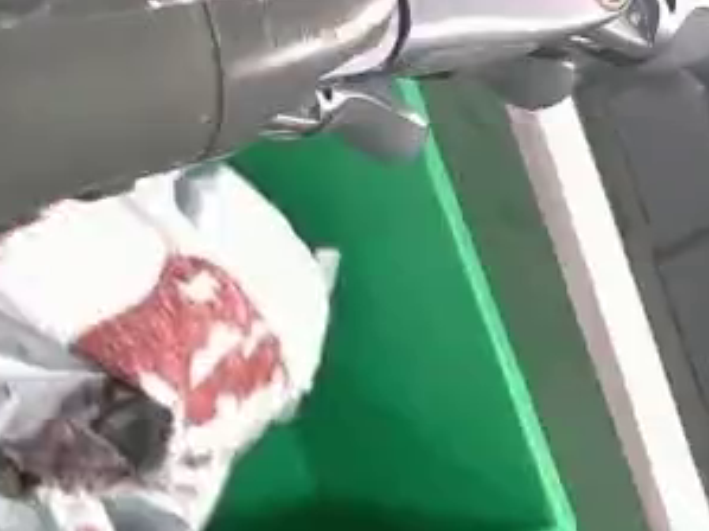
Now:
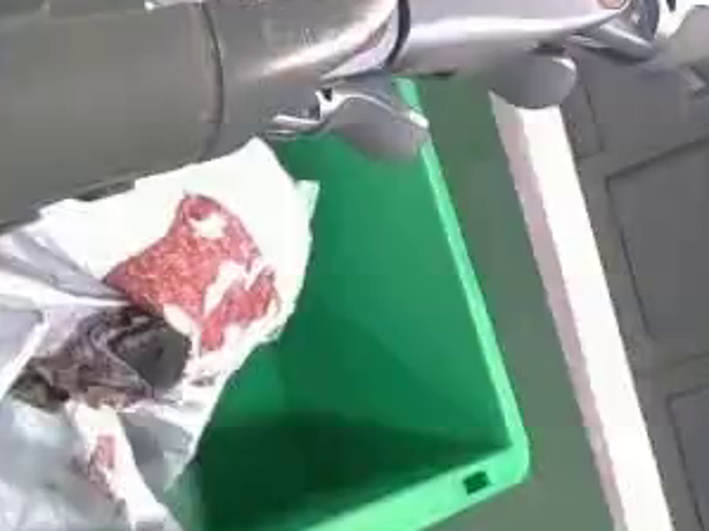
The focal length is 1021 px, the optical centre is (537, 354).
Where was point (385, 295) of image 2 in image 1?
[412, 367]
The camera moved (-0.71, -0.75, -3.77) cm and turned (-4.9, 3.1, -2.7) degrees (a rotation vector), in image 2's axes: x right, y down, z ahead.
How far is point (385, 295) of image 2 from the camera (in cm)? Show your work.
In image 1: (412, 367)
Lens distortion: small
With the camera's turn undone = (412, 367) rotated by (4.9, -3.1, 2.7) degrees = (357, 272)
Shift in x = 357 − 385 = -28 px
Pixels from centre = 357 − 537 = -180 px
Depth = (focal length × move right − pixels from centre × move ahead) / shift = (1021 × (-0.71) − (-180) × (-3.77)) / (-28) = (-724.91 − 678.6) / (-28) = -1403.51 / (-28) = 50.1 cm
